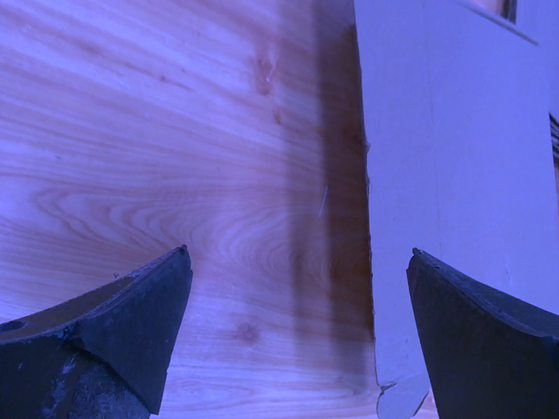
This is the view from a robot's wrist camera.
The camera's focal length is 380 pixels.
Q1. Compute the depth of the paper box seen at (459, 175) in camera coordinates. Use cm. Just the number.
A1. 25.5

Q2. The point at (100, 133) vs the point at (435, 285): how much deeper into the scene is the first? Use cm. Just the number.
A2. 8.5

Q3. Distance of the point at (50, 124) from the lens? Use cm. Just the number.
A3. 19.1

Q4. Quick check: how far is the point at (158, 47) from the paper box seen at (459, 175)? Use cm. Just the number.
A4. 20.9

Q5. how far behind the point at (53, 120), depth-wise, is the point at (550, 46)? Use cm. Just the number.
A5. 27.1

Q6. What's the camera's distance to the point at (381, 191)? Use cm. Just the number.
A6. 21.7

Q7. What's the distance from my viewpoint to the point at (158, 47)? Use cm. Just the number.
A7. 22.1

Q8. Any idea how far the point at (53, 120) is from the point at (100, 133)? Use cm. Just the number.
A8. 2.1

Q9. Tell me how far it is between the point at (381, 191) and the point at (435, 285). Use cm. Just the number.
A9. 10.6

